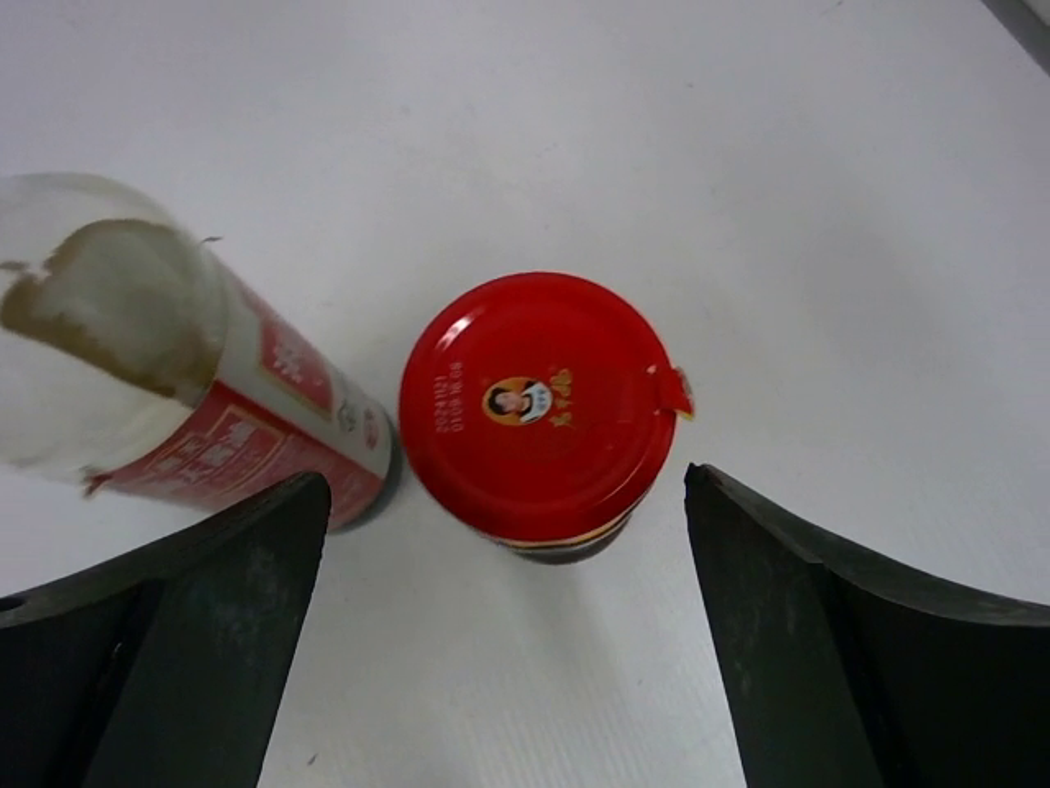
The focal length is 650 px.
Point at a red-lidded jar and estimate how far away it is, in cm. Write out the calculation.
Location: (545, 398)
Opposite edges: (424, 331), (652, 484)
Size in the image = √((652 - 424)² + (484 - 331)²) = 275 px
Physical size ≈ 6.6 cm
Depth = focal length × physical size / size in the image = 650 × 6.6 / 275 = 15.6 cm
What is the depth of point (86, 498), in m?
0.294
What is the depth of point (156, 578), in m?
0.085
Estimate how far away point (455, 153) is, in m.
0.333
